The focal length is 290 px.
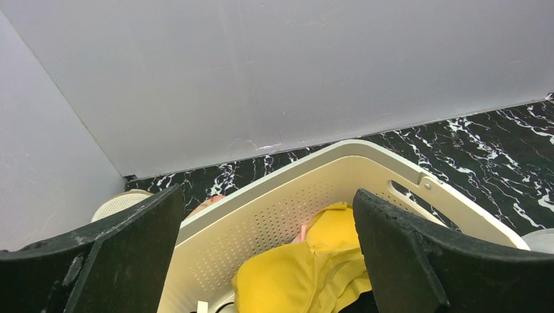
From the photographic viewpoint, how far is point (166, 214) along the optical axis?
0.13 metres

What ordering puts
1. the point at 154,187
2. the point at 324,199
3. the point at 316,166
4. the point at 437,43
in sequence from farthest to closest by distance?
1. the point at 154,187
2. the point at 437,43
3. the point at 324,199
4. the point at 316,166

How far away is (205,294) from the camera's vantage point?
425 millimetres

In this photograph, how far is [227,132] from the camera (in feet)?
2.35

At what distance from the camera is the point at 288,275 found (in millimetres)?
358

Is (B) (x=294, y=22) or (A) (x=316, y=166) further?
(B) (x=294, y=22)

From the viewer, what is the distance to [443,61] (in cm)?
66.2

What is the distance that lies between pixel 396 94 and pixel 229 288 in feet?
1.88

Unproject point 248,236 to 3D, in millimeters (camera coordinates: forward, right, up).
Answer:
(421, -43, -119)

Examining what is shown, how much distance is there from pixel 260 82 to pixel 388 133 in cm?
34.8

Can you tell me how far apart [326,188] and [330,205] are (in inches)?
1.08

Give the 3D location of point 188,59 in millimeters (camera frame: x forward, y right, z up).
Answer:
(596, -185, 205)

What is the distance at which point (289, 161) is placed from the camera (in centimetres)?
70.6

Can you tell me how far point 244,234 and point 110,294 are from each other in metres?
0.34

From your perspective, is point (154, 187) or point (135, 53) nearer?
point (135, 53)

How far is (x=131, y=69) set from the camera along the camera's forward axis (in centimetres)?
59.5

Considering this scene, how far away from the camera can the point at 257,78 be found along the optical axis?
64.1 centimetres

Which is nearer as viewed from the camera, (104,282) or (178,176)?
(104,282)

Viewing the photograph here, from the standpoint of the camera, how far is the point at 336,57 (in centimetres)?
62.9

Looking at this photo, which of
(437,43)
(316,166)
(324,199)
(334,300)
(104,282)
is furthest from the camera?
(437,43)

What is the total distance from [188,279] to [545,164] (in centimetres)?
70.6

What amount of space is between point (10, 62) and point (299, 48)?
0.54m

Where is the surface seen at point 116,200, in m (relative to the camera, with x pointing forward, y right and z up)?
(0.610, -0.349, -0.096)
